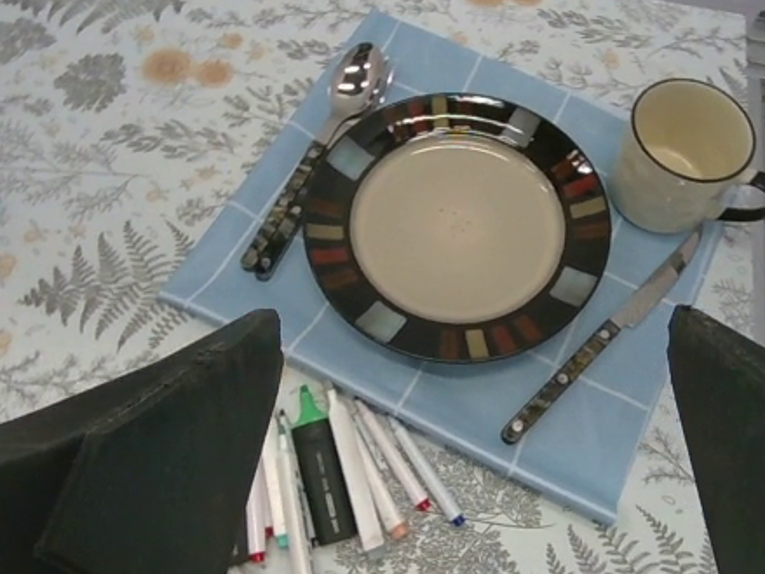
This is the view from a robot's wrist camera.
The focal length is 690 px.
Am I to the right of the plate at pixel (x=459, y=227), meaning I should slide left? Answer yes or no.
yes
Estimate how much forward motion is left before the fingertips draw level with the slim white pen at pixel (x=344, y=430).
Around 102 millimetres forward.
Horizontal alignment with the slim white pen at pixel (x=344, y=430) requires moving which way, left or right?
Looks like left.
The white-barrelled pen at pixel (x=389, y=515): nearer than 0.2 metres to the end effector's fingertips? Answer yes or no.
no
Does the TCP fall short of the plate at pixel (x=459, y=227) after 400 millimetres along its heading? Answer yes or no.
no
